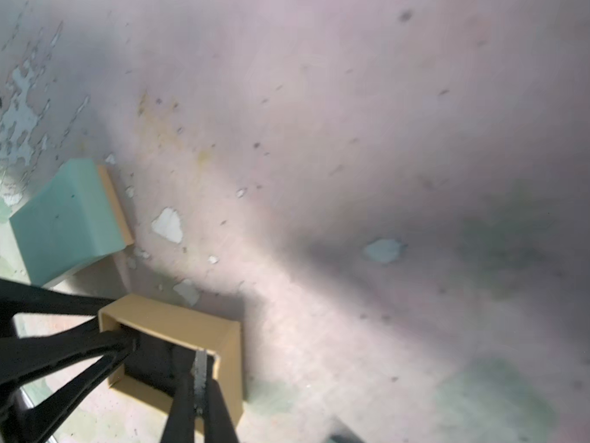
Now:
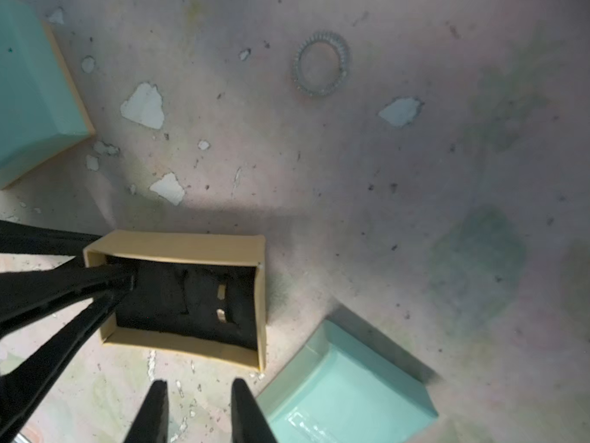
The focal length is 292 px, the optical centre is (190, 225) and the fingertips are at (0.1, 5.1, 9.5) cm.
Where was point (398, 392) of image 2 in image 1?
out of view
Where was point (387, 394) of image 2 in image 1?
out of view
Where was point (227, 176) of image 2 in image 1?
[232, 287]
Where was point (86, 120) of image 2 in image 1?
[126, 234]
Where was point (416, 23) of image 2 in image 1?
[388, 176]
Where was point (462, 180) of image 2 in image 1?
[460, 322]
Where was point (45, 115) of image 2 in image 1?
[90, 242]
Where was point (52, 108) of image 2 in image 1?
[95, 238]
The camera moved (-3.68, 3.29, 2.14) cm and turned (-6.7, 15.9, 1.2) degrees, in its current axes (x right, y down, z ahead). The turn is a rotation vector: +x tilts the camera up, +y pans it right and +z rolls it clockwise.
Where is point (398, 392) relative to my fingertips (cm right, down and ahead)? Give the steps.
In image 1: out of view, so can't triangulate
Depth by eye ≈ 11.9 cm
Right of the camera ≈ 8.5 cm
Down from the camera ≈ 6.4 cm
From the fingertips = (right, down, depth) − fingertips = (8.5, 6.4, 11.9) − (0.1, 5.1, 9.5) = (8.4, 1.3, 2.4) cm
Between the fingers? no
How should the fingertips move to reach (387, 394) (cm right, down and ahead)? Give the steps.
In image 1: out of view, so can't triangulate
Depth by eye ≈ 12.1 cm
Right of the camera ≈ 8.2 cm
Down from the camera ≈ 6.6 cm
From the fingertips = (right, down, depth) − fingertips = (8.2, 6.6, 12.1) − (0.1, 5.1, 9.5) = (8.1, 1.5, 2.6) cm
Between the fingers? no
